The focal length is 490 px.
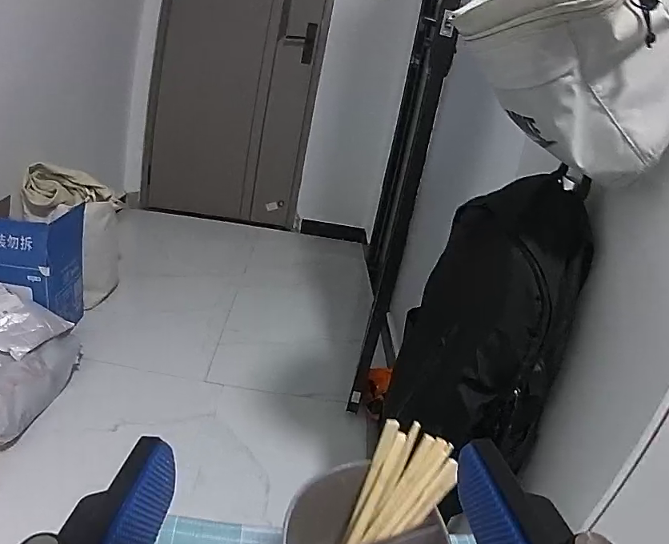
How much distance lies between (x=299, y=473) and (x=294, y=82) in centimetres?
189.4

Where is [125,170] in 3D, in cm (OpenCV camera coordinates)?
(-108.4, -55.3, 238.9)

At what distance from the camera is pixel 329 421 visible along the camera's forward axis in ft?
4.00

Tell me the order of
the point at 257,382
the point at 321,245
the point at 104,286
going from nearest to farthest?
the point at 257,382, the point at 104,286, the point at 321,245

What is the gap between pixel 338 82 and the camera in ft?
7.61

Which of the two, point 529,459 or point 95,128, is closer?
point 529,459

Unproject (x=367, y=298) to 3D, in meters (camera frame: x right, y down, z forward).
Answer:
(0.133, 0.105, 1.976)

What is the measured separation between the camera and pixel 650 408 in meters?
0.39

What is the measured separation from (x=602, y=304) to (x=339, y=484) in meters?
0.40

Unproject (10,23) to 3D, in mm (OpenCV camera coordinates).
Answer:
(-911, -749, 1063)

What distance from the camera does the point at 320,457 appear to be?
42.93 inches

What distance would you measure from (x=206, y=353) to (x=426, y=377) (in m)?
0.93

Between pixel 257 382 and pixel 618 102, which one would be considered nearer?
pixel 618 102

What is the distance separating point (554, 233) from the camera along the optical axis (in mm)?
521

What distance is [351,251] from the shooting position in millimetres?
2451

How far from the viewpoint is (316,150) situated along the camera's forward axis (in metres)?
2.46

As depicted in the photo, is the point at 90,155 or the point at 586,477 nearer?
the point at 586,477

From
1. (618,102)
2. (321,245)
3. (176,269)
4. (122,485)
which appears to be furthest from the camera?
(321,245)

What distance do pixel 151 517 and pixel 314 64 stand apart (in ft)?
8.00

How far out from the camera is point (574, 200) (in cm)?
54.3

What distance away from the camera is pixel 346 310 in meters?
1.84

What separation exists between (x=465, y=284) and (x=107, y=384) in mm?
977

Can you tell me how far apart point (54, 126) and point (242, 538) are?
1659 millimetres
